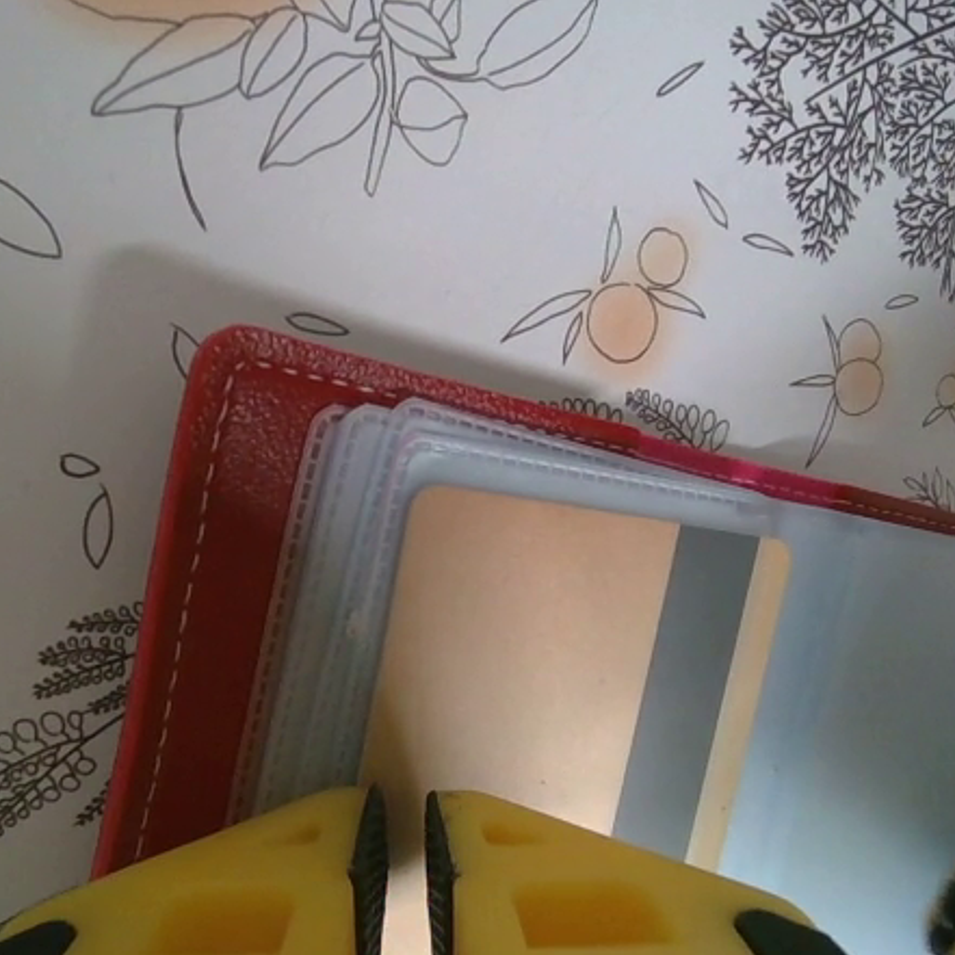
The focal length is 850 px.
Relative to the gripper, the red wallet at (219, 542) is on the left.
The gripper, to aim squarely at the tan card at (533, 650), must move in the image up.
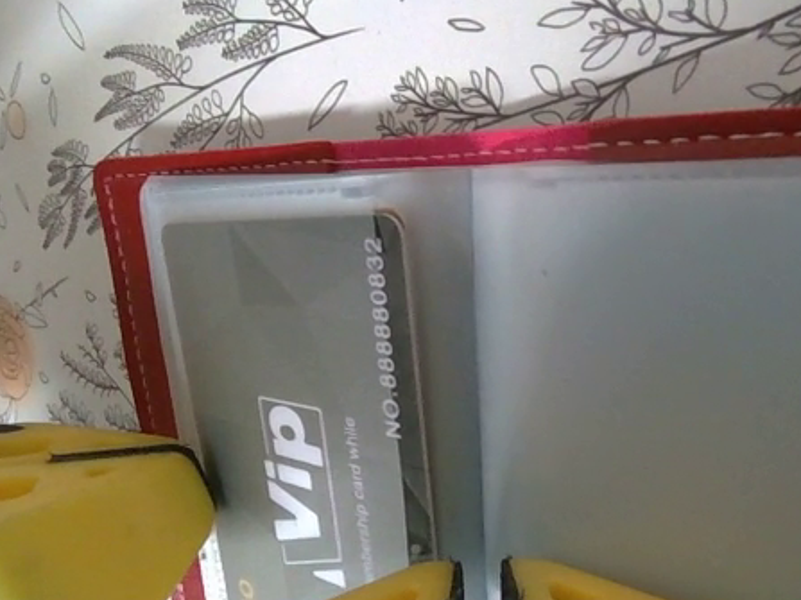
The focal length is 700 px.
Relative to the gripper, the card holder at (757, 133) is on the right.
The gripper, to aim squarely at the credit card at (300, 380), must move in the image up.
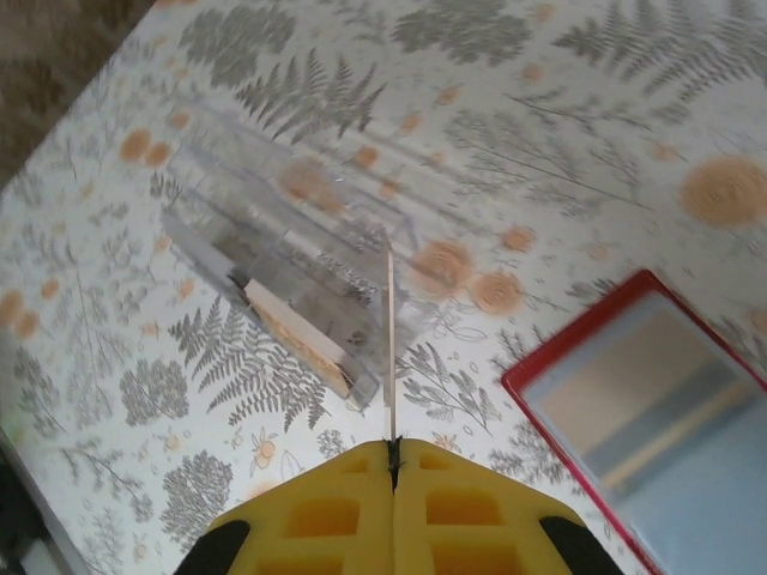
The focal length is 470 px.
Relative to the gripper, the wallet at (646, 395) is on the right.
